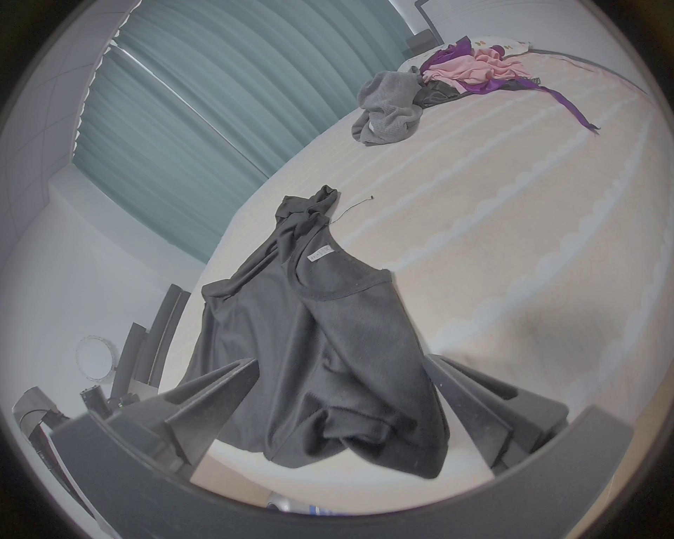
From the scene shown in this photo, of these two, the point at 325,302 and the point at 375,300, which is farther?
the point at 325,302

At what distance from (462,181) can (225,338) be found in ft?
1.39

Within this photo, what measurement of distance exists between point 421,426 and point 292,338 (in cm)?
13.6

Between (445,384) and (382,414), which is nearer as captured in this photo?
(445,384)

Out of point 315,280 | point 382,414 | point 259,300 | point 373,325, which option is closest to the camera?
point 382,414

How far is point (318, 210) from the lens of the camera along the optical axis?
27.8 centimetres

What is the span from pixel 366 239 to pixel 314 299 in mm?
90

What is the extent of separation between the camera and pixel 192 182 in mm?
1394

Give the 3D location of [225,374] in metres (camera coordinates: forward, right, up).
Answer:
(0.067, -0.050, -0.047)

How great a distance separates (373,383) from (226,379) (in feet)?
0.30

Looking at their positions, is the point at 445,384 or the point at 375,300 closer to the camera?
the point at 445,384

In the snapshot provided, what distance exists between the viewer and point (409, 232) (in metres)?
0.17

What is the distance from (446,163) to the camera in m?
0.19

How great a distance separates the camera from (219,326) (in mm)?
330

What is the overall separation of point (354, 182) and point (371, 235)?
152 mm

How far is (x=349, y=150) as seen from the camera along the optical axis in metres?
0.42

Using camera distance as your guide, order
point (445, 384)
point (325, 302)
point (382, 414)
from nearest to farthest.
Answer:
point (445, 384) < point (382, 414) < point (325, 302)

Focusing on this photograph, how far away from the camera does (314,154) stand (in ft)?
2.20

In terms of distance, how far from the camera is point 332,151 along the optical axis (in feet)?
1.74

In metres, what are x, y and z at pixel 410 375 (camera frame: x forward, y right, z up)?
(0.100, 0.046, -0.066)

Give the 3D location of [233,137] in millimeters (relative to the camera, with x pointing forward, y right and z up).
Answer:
(1183, -862, 1103)

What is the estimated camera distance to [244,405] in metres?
0.18

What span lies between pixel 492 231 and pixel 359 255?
0.13 meters
